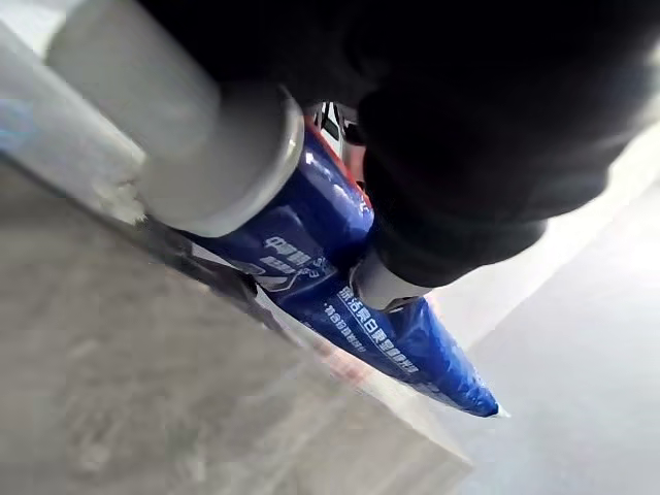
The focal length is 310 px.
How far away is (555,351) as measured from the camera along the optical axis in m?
1.164

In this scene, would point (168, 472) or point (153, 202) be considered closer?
point (153, 202)

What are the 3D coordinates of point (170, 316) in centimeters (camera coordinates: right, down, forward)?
(-4.1, 1.4, 7.5)

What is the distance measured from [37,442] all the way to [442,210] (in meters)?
0.104

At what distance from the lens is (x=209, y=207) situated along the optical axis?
6.1 cm

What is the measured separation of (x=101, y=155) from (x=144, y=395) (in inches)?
2.63

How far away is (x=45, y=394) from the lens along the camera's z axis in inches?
2.66

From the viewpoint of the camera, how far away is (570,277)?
4.131ft

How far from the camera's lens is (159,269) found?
0.068 meters

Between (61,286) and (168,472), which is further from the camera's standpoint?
(168,472)

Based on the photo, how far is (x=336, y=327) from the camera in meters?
0.104

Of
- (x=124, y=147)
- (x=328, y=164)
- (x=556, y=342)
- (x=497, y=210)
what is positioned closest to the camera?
(x=497, y=210)

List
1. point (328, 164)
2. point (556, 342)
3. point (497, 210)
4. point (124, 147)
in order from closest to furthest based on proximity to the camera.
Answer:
1. point (497, 210)
2. point (328, 164)
3. point (124, 147)
4. point (556, 342)

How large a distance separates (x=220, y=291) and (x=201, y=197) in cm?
3.0

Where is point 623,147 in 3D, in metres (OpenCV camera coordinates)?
(0.048, -0.019, 0.051)

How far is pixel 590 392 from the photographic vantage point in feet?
3.418

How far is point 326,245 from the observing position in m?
0.086

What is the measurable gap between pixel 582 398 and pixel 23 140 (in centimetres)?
142.3

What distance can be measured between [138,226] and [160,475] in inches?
2.99

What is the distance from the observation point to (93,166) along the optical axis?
7.8 cm

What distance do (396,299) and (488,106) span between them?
2.25 inches

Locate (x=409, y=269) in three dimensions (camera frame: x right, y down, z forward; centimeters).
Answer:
(1.8, 0.2, 7.5)

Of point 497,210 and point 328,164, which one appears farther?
point 328,164
